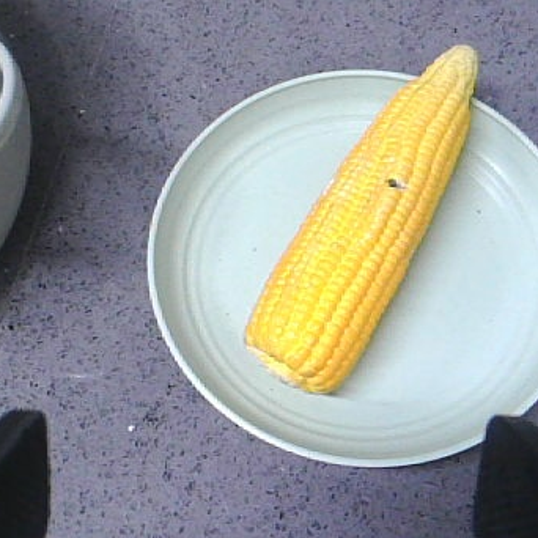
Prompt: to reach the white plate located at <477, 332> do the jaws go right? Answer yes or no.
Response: Yes.

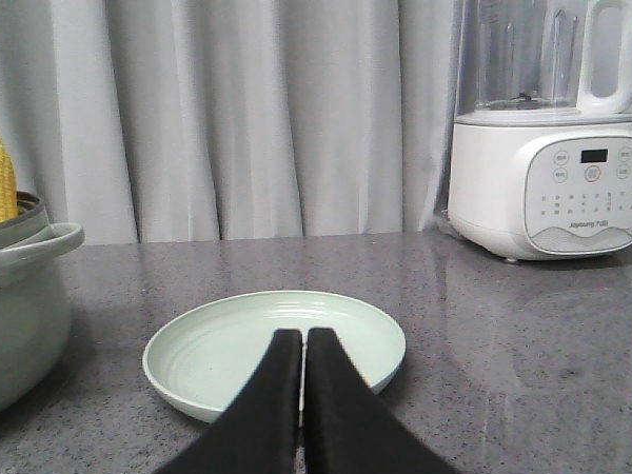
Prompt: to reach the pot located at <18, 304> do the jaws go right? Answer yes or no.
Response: No.

